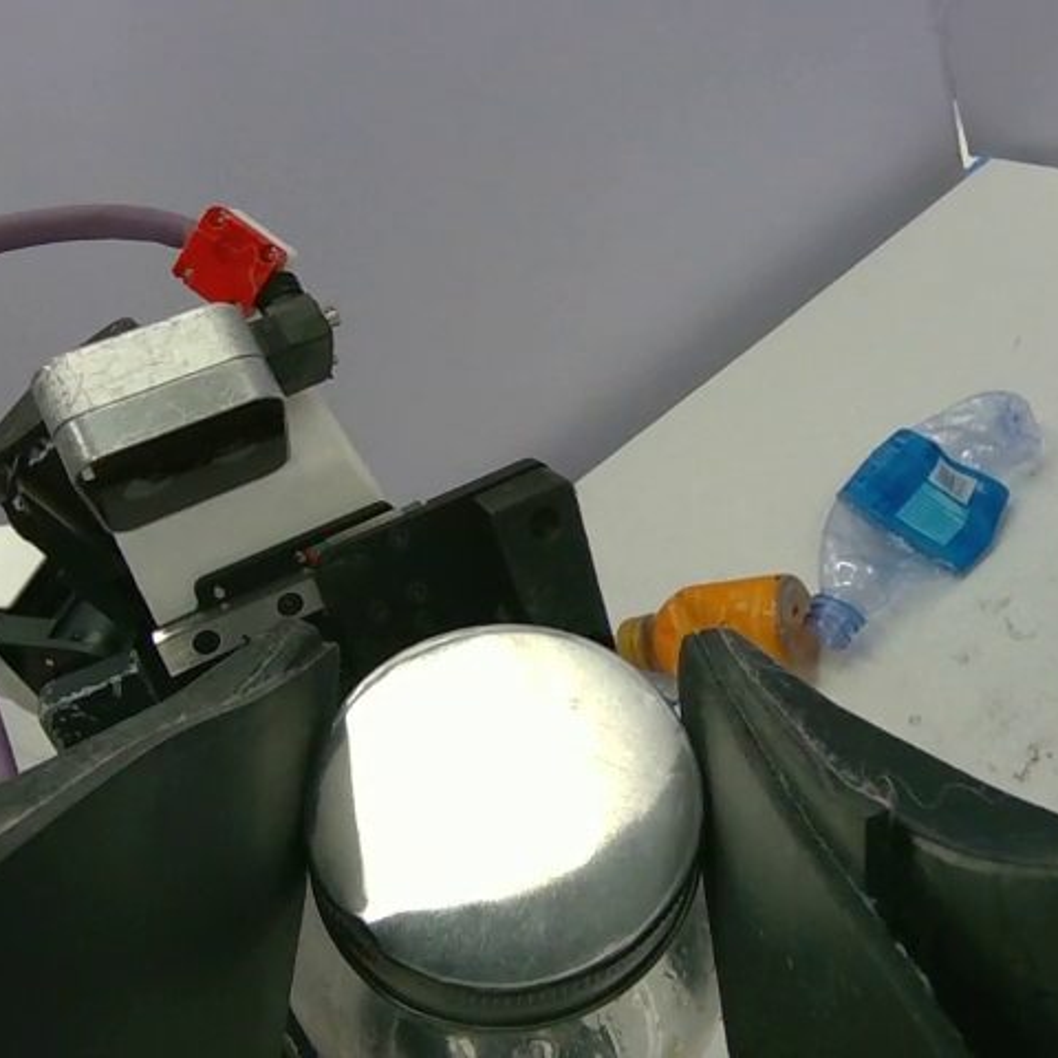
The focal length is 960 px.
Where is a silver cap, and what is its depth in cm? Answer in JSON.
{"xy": [503, 836], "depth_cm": 11.1}
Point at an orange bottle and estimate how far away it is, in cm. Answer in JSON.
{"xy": [757, 605], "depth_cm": 54.7}
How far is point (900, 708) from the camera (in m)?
0.527
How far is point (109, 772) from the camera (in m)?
0.083
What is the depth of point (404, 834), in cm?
11.2
